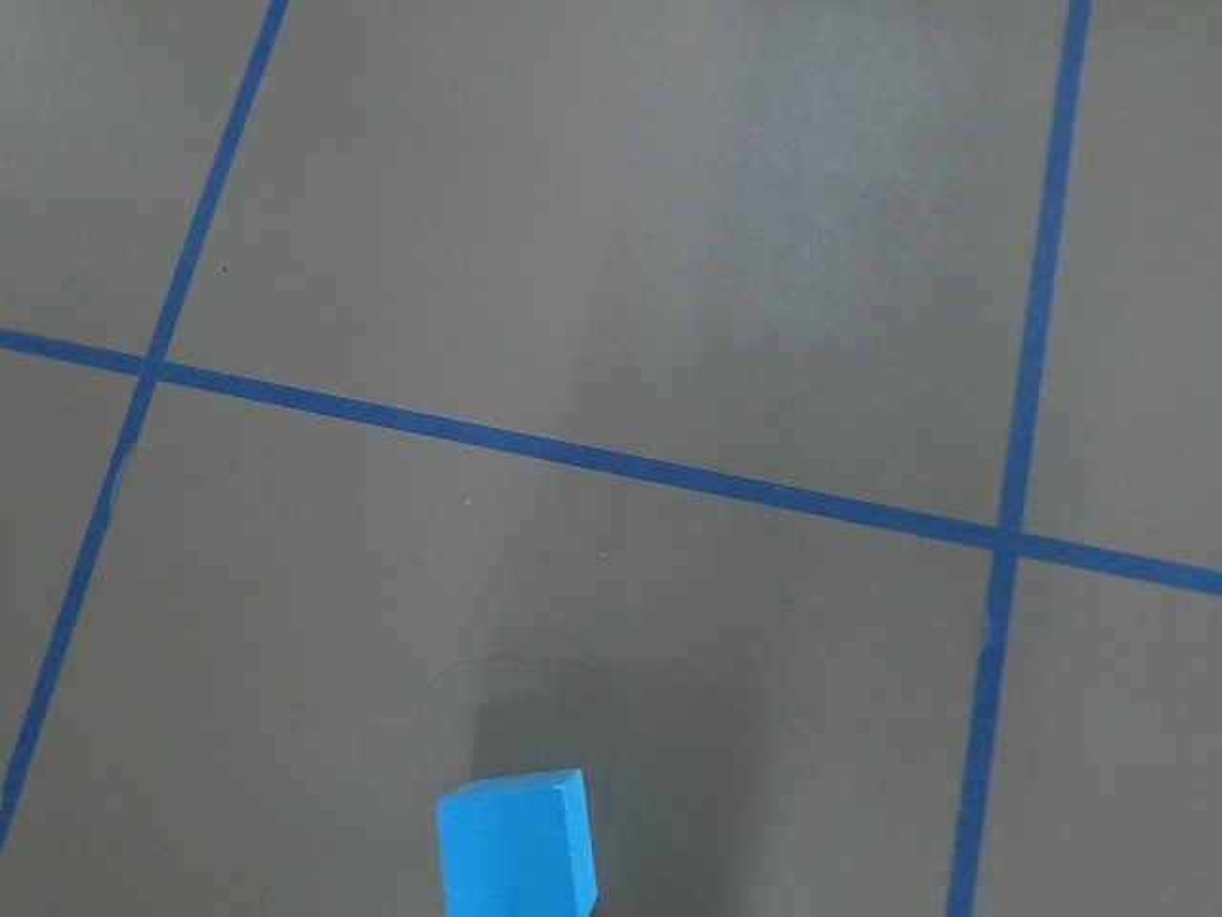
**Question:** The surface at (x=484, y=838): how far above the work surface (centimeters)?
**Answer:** 5.7 centimetres

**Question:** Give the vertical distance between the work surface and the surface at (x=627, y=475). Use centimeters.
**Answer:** 0.0 centimetres

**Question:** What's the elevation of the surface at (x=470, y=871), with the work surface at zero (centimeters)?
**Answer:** 5.7 centimetres

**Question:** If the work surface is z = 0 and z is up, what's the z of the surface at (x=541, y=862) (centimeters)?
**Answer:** 5.7 centimetres

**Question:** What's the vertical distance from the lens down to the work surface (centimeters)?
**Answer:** 38.3 centimetres

